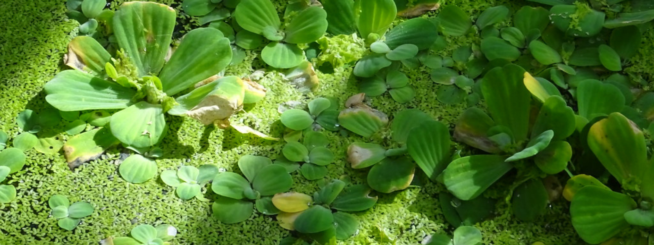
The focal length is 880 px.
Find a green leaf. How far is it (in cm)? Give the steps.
Location: (86, 92)
Opposite edges: (44, 88), (133, 96)
Apparent size = √((133 - 44)² + (96 - 88)²) = 89 px
Actual size ≈ 6.4 cm
Distance from the camera = focal length · actual size / apparent size = 880 · 6.4 / 89 = 63.3 cm
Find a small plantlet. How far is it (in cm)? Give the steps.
Location: (189, 179)
Opposite edges: (163, 182), (217, 174)
Apparent size = √((217 - 163)² + (182 - 174)²) = 55 px
Actual size ≈ 3.7 cm
Distance from the camera = focal length · actual size / apparent size = 880 · 3.7 / 55 = 59.2 cm
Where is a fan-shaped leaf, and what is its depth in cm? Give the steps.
Location: (430, 147)
Opposite edges: (426, 121), (434, 179)
Apparent size = √((434 - 426)² + (179 - 121)²) = 59 px
Actual size ≈ 4.0 cm
Distance from the camera = focal length · actual size / apparent size = 880 · 4.0 / 59 = 59.7 cm
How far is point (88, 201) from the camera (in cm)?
59.2
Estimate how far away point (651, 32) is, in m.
0.68
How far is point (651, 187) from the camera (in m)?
0.57
